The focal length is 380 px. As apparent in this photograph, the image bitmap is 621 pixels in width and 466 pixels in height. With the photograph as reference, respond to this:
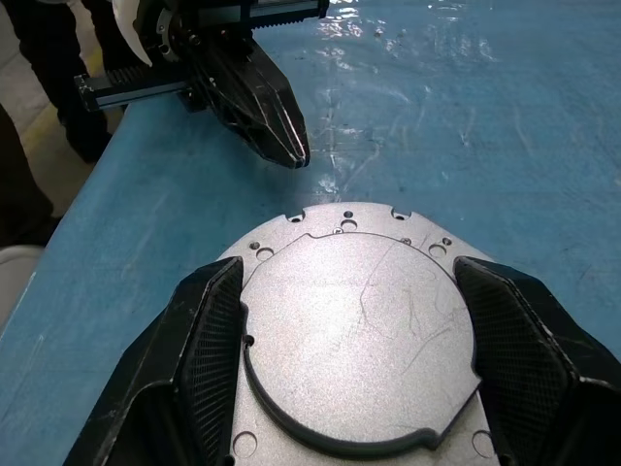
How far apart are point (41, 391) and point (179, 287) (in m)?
0.09

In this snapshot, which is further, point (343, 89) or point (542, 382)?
point (343, 89)

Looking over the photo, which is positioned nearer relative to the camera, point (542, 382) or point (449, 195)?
point (542, 382)

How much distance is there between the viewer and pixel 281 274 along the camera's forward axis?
9.3 centimetres

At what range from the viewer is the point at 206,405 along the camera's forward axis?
0.07 meters

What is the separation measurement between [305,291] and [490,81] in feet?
0.70

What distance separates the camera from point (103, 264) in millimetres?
160

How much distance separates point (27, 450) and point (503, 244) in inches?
7.19

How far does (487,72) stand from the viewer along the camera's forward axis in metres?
0.24

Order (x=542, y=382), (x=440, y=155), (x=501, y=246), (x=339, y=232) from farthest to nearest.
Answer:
(x=440, y=155), (x=501, y=246), (x=339, y=232), (x=542, y=382)

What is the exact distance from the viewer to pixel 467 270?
9.0cm

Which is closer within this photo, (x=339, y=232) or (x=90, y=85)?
(x=339, y=232)

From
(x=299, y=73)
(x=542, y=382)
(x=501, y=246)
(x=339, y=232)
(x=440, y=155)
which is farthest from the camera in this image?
(x=299, y=73)

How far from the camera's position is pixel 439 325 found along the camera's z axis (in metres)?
0.08

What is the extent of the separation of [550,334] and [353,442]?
3.8 centimetres

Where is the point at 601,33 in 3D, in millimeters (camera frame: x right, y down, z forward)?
(205, -141, 264)

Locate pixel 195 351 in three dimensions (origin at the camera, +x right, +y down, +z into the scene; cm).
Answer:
(-1.9, 2.0, 6.5)

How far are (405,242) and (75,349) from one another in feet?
0.40

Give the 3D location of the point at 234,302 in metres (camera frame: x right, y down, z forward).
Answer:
(-0.016, 0.015, 0.088)

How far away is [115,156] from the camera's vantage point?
0.20 meters

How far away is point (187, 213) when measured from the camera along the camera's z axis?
0.577 feet

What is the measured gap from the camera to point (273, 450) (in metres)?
0.07

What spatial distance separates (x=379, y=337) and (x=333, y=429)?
0.02 metres
